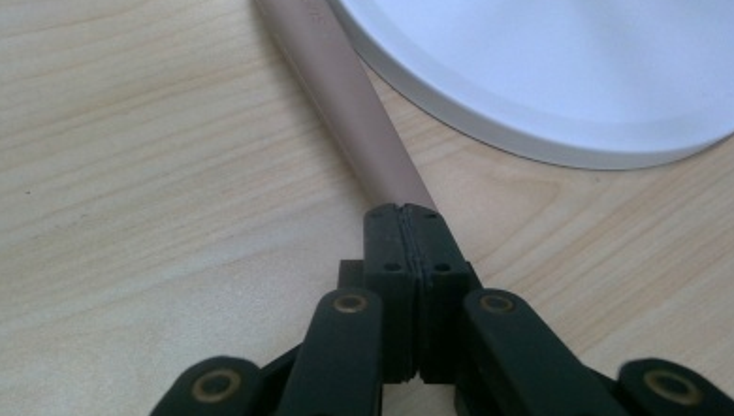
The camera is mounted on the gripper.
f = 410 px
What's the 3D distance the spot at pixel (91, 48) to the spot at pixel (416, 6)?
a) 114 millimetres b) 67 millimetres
a)
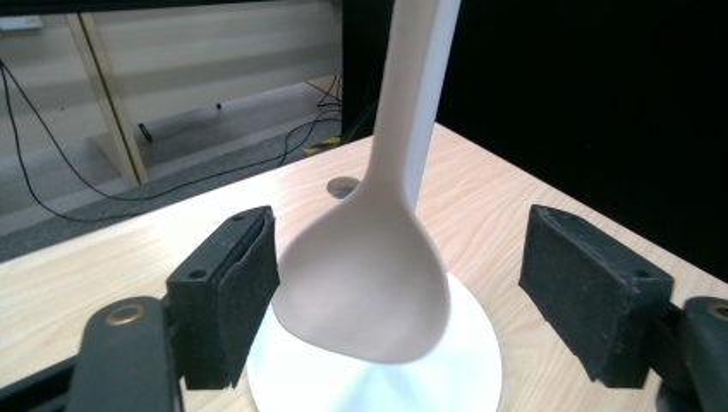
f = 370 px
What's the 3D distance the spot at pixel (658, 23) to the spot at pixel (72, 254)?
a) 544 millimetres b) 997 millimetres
b)
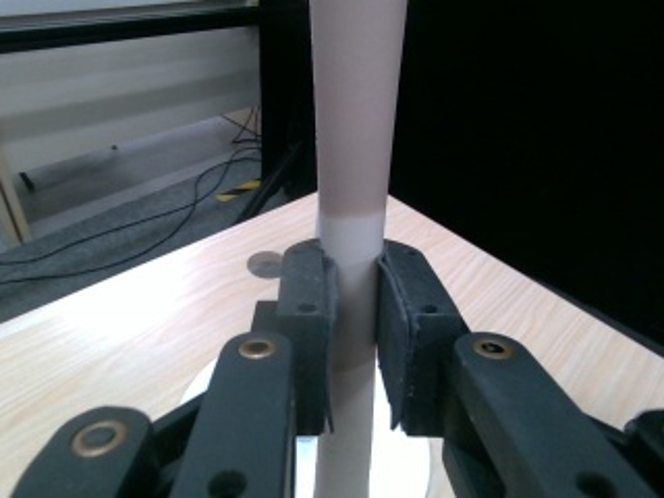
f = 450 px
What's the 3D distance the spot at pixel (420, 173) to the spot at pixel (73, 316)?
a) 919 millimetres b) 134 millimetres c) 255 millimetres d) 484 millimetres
a)
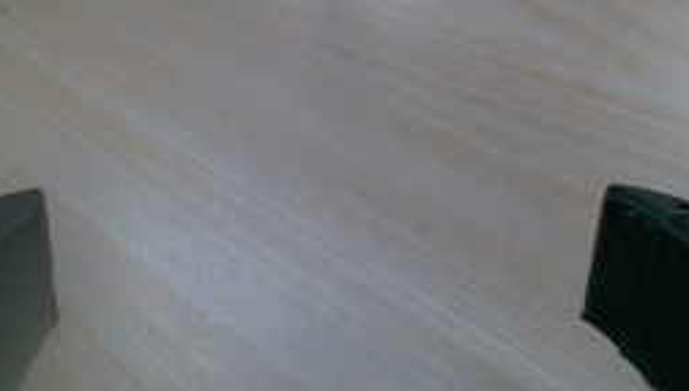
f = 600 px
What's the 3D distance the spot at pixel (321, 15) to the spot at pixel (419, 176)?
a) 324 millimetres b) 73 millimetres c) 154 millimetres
b)
